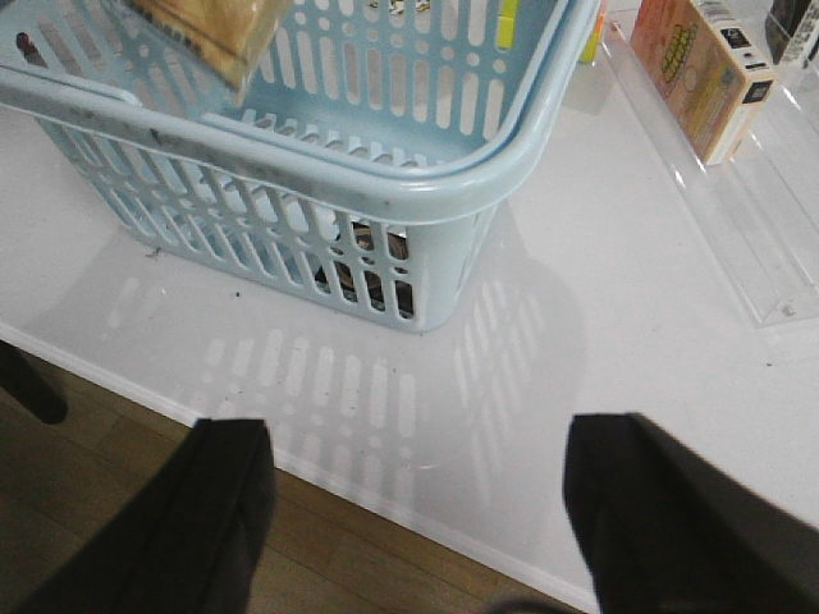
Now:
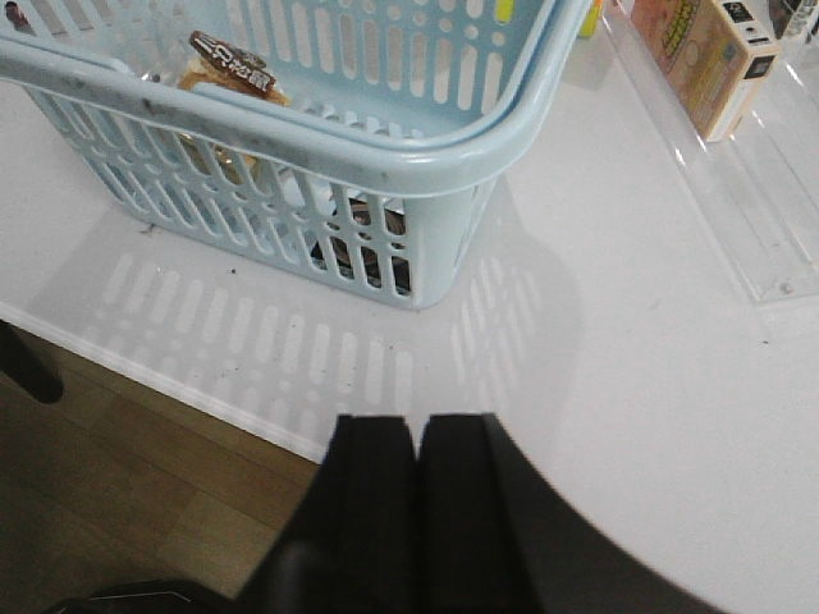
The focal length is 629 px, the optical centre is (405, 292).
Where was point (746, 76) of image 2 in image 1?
[745, 100]
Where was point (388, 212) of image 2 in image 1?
[391, 236]
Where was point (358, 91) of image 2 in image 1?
[362, 116]
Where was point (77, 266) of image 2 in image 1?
[83, 290]
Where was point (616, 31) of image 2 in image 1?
[615, 56]
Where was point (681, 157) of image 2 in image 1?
[681, 180]
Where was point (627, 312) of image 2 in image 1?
[630, 335]
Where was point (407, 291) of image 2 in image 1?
[410, 314]
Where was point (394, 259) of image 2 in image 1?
[397, 282]
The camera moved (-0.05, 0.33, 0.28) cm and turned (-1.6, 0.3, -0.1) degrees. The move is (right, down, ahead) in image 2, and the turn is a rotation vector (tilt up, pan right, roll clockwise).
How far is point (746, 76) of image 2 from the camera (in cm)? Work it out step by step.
Match in image 1: (745, 100)
Lens distortion: small
With the camera's turn undone = (745, 100) rotated by (1.6, -0.3, 0.1) degrees = (744, 82)
Parallax in y = 82 - 76 = 6 px, too small to triangulate
Depth by eye ~ 43.6 cm
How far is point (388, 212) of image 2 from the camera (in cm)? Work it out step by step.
Match in image 1: (391, 236)
Lens distortion: small
With the camera's turn undone = (391, 236) rotated by (1.6, -0.3, 0.1) degrees = (388, 218)
Parallax in y = 218 - 212 = 6 px, too small to triangulate
Depth by eye ~ 33.4 cm
